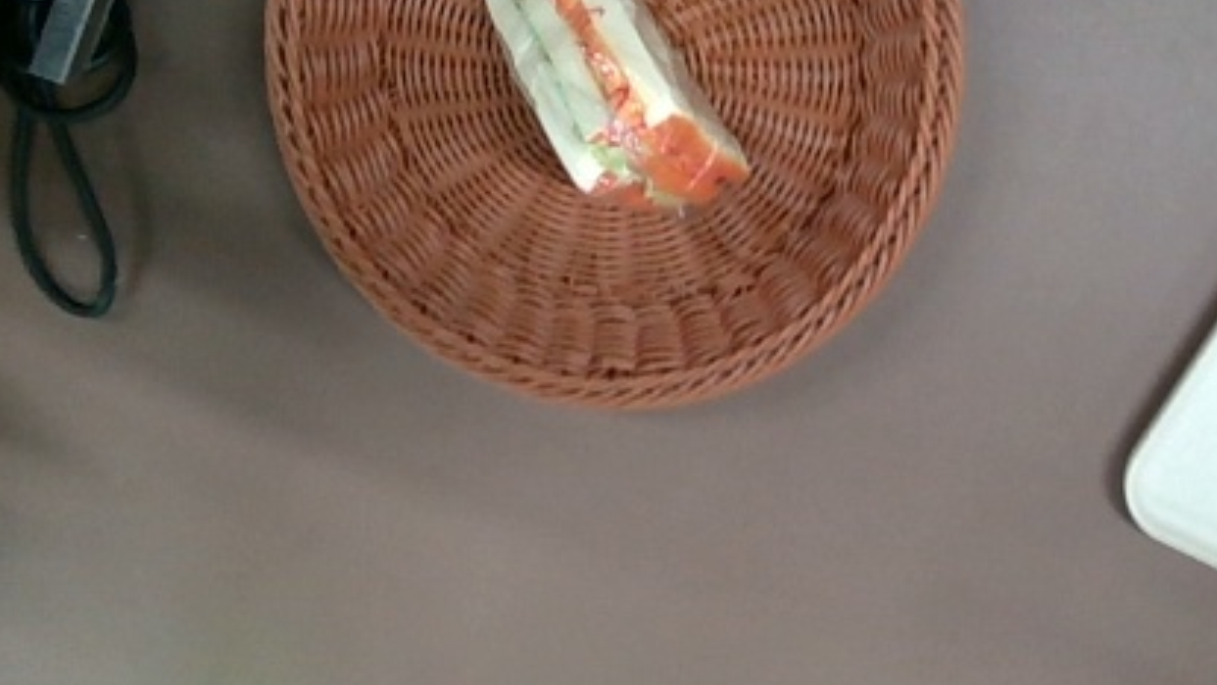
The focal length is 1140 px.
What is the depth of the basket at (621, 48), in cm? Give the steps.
True span ≈ 28.9 cm
Edge pixels: (268, 48), (959, 48)
Apparent span = 959 - 268 = 691 px
Distance from the camera = focal length · true span / apparent span = 1140 · 28.9 / 691 = 47.7 cm
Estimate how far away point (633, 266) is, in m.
0.547
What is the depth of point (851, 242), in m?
0.507
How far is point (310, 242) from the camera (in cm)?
56.8
